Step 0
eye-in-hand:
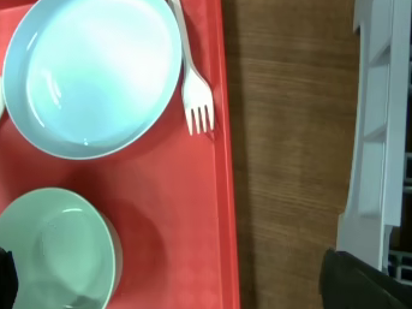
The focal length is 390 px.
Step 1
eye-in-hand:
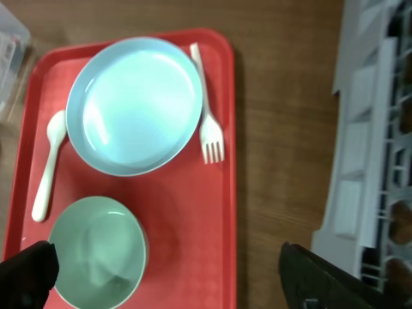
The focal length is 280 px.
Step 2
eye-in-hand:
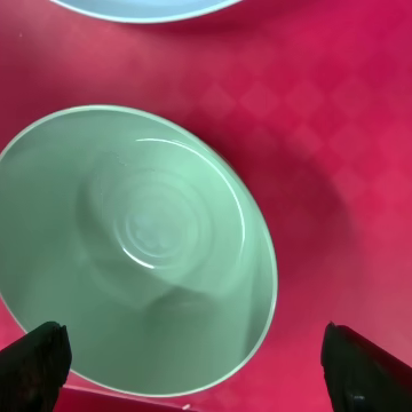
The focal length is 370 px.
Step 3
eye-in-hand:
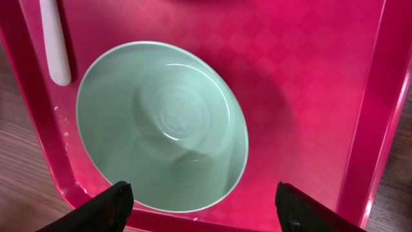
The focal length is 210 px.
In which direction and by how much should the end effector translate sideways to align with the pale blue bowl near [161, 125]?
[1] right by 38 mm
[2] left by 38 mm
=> 2
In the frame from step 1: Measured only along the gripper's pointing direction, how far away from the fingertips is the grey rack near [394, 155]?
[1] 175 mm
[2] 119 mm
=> 1
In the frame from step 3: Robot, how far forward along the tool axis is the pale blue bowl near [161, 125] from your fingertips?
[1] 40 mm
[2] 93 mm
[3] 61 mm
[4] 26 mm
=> 2
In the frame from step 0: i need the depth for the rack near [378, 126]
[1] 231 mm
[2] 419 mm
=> 1
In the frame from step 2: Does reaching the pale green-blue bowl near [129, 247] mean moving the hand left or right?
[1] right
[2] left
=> 2
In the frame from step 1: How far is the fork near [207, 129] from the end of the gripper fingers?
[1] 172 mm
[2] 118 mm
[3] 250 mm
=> 3
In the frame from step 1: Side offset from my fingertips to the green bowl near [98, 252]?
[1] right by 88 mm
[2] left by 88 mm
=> 2
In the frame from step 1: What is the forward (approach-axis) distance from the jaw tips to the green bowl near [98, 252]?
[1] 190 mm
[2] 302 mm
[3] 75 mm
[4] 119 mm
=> 1
